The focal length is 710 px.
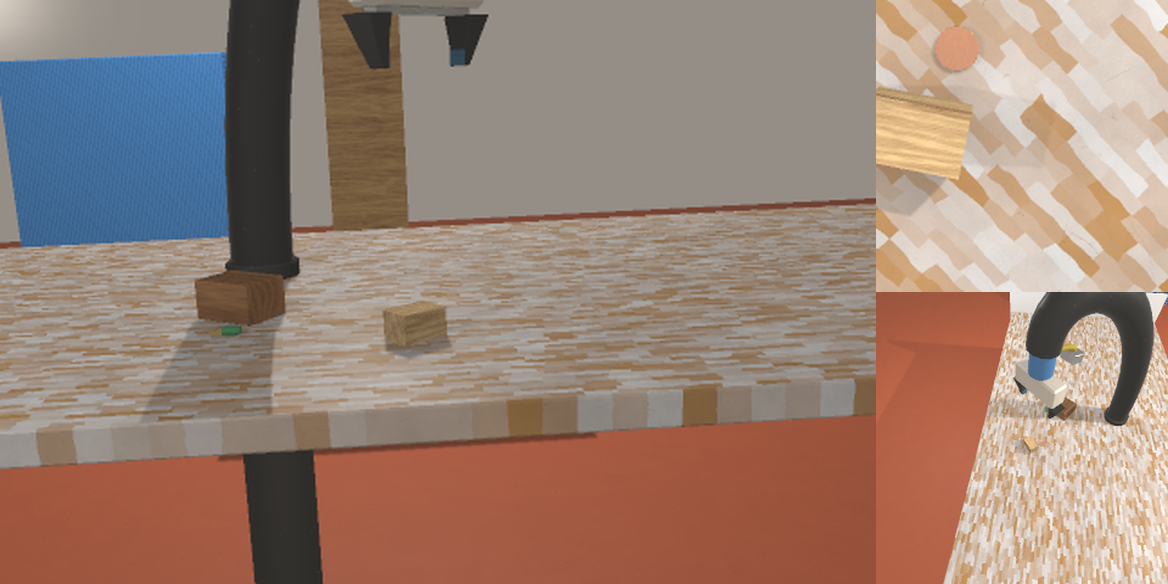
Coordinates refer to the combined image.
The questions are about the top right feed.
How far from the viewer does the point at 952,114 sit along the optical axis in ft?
1.109

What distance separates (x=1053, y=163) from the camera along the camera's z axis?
375mm

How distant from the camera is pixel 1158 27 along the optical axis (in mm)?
361

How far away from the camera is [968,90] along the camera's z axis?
36.4 cm

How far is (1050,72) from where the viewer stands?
364 millimetres

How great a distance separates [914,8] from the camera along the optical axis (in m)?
0.354

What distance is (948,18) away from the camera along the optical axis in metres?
0.356
